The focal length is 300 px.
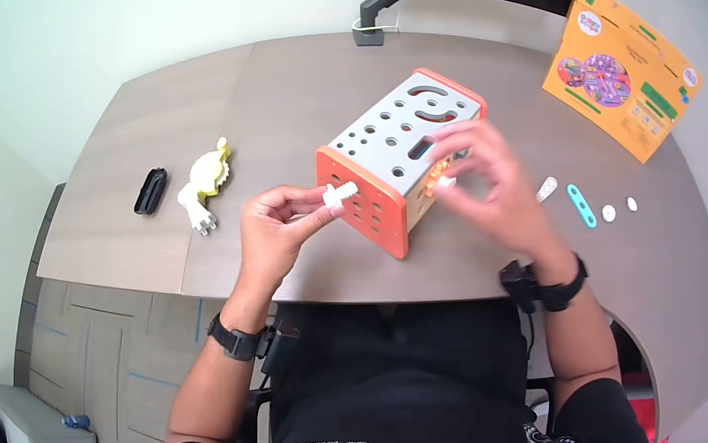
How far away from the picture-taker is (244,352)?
0.987ft

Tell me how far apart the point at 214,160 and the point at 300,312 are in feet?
1.090

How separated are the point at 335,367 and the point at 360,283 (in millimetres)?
138

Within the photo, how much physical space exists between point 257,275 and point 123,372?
1.385 metres

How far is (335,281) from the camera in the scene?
1.529 feet

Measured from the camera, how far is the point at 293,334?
33.7cm

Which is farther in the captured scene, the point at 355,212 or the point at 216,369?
the point at 355,212

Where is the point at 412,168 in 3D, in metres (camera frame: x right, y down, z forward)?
(0.073, -0.066, 0.366)

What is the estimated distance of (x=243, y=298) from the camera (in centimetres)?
30.1

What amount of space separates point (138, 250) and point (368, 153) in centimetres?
49.9

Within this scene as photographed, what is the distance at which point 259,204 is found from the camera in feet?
1.026

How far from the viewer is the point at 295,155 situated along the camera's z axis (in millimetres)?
593

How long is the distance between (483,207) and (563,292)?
0.446 feet

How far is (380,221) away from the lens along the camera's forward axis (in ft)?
1.363

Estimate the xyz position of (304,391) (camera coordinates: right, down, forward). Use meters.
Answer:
(-0.072, 0.263, 0.411)

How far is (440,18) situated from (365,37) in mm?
293

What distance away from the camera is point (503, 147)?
247 mm

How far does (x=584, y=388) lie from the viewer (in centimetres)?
25.0

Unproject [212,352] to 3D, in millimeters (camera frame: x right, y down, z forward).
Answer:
(-161, 150, 297)
